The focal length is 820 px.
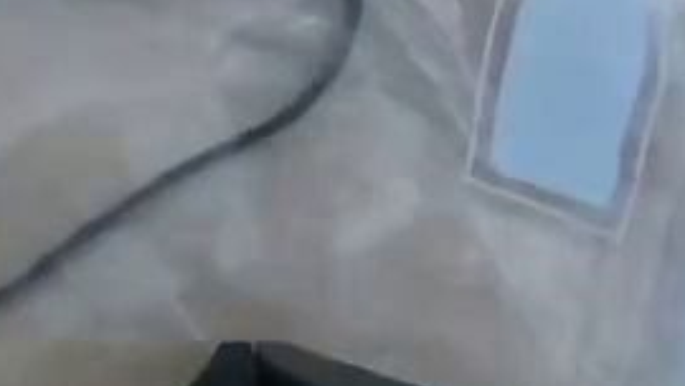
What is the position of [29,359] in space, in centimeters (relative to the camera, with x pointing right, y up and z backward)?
(-4.1, -2.2, -10.2)

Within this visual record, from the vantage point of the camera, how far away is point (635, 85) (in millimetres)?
138

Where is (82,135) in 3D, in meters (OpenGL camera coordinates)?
(-0.035, 0.008, -0.108)

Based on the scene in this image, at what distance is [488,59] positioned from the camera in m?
0.13

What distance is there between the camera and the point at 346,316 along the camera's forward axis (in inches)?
4.64

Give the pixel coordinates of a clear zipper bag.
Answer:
(117, 229)

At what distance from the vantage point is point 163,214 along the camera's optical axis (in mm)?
110

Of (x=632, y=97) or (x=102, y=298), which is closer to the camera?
(x=102, y=298)

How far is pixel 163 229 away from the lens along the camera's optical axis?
110mm

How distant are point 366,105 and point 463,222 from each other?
0.02 m

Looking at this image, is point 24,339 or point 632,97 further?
point 632,97

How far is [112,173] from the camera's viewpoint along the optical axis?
10.9cm

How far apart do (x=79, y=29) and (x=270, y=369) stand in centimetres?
5.3

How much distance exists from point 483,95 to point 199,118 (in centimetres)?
4.3

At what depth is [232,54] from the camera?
4.59 inches

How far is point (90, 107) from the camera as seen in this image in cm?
10.9
